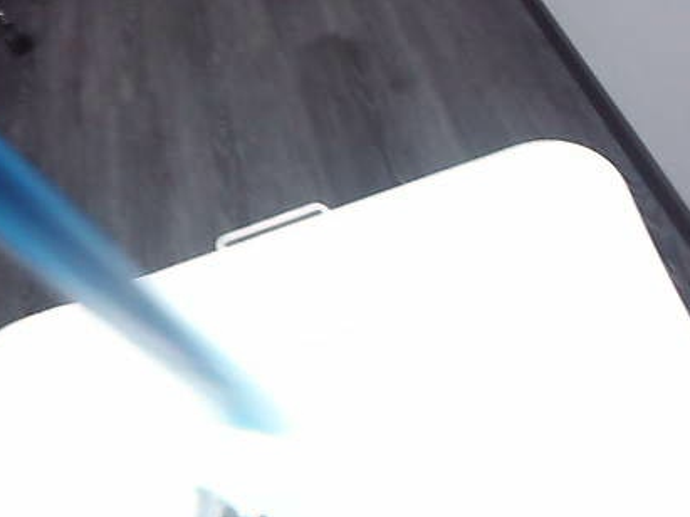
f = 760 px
In this picture, how far from the camera is the spot at pixel (517, 135)?
a. 139 cm b. 32 cm c. 67 cm
=> a.
Depth estimate for the spot at pixel (76, 438), please.
a. 47 cm b. 66 cm
=> a.
Range to the spot at pixel (564, 10)?
a. 286 cm b. 67 cm c. 138 cm
=> c.
How much more distant than the spot at pixel (512, 489) is the spot at pixel (267, 136)?
a. 215 cm b. 418 cm c. 111 cm
=> c.
How much distance separates the camera from the spot at pixel (674, 17)?
a. 103 cm b. 49 cm
=> a.
Camera-to-spot at pixel (343, 88) range?
a. 83 cm b. 155 cm c. 292 cm d. 44 cm
=> b.
